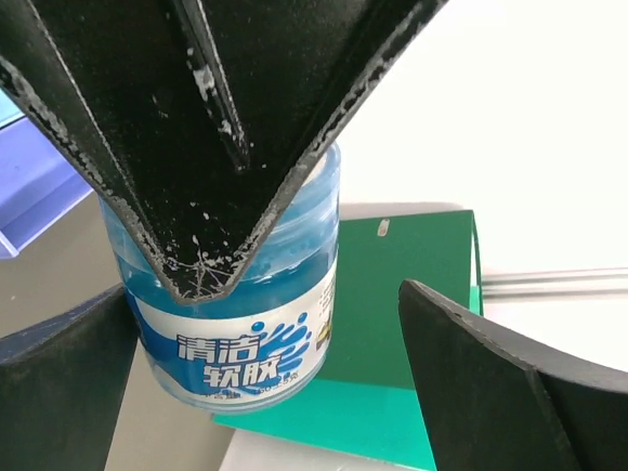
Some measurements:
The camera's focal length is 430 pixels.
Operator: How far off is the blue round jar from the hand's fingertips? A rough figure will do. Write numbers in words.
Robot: Thirty-nine millimetres
